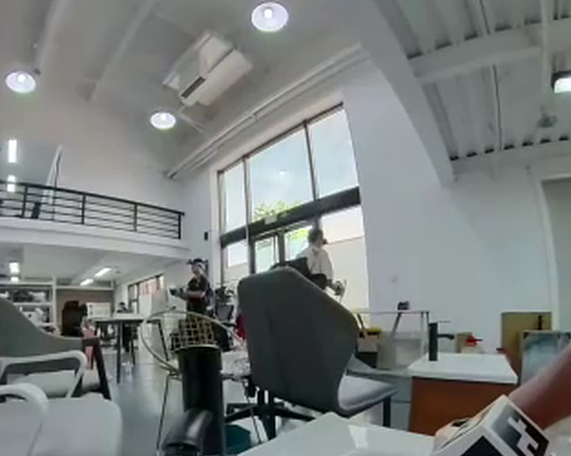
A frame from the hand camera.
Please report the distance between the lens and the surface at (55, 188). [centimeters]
Roughly 413.5 centimeters.
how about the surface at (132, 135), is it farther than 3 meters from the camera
Yes.
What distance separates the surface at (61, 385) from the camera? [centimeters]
Roughly 62.6 centimeters from the viewpoint.
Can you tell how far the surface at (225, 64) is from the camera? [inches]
Roughly 181.1 inches.
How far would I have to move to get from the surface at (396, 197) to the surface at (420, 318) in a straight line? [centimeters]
It's about 158.2 centimeters.
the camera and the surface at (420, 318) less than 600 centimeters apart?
Yes.
